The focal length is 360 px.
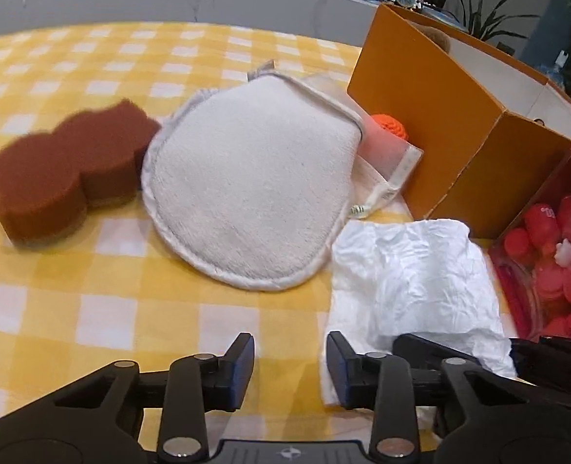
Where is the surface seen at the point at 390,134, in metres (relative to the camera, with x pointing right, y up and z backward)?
(0.077, 0.073, -0.256)

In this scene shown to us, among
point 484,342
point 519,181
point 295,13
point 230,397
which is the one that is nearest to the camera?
point 230,397

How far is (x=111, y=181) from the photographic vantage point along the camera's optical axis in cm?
19.7

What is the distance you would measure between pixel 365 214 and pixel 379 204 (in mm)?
19

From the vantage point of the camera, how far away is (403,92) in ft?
0.91

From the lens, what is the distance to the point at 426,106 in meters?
0.25

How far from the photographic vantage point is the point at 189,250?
193 mm

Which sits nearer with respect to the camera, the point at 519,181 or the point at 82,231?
the point at 82,231

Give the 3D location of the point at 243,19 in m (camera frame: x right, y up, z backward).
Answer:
(-0.187, 0.939, -1.398)

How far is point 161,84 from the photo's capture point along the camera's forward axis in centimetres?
32.1

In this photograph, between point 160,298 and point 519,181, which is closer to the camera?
point 160,298

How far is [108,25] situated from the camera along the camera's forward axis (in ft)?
1.34

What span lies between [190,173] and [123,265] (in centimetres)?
6.4

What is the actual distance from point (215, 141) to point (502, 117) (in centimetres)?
17.1

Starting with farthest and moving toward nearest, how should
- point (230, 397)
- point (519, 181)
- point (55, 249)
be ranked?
point (519, 181) → point (55, 249) → point (230, 397)

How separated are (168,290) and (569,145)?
0.28 m

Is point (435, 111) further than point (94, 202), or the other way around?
point (435, 111)

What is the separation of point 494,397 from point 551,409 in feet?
0.06

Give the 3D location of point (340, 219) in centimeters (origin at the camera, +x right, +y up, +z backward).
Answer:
(3.5, 0.8, -23.2)

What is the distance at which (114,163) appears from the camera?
0.639 feet

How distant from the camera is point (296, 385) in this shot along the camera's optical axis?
168mm

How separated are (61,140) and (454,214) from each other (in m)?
0.28

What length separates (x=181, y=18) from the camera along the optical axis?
1342 millimetres
